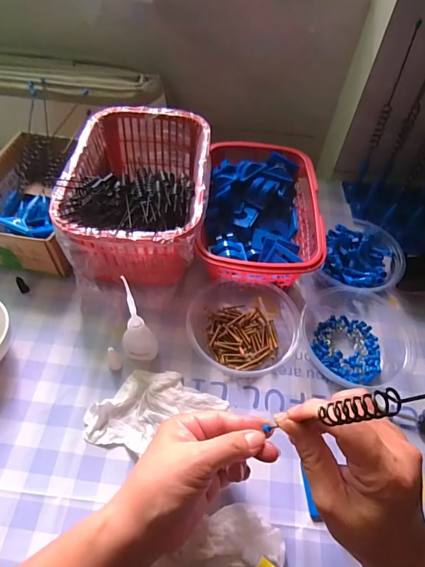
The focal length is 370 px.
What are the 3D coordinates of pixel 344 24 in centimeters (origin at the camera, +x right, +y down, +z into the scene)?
(18.6, -36.7, 53.1)

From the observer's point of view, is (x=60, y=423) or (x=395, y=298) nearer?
(x=60, y=423)

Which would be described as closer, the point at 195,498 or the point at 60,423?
the point at 195,498

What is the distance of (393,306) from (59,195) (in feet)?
1.33

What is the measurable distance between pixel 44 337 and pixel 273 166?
363 millimetres

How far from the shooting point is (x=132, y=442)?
0.35 meters

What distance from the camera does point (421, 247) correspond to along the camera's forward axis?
0.50 meters

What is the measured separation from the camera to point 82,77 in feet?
1.71

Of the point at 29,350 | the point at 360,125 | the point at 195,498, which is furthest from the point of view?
the point at 360,125

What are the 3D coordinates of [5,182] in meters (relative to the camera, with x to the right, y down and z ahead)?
(-0.270, -0.131, 0.489)

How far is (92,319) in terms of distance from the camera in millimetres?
428

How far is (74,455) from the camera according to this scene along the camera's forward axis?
344 mm

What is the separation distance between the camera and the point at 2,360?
0.39m

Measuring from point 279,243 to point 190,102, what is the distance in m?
0.29

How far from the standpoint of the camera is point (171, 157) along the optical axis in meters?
0.53

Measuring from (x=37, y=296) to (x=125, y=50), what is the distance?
0.48 meters

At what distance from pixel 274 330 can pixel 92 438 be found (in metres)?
0.21

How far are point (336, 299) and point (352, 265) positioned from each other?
0.05m

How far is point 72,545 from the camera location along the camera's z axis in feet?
0.82

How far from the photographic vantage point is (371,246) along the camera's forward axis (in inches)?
18.73

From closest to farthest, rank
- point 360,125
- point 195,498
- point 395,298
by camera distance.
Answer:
point 195,498, point 395,298, point 360,125

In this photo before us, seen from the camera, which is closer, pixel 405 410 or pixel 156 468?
pixel 156 468

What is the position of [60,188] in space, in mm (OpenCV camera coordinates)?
(-160, -99, 393)
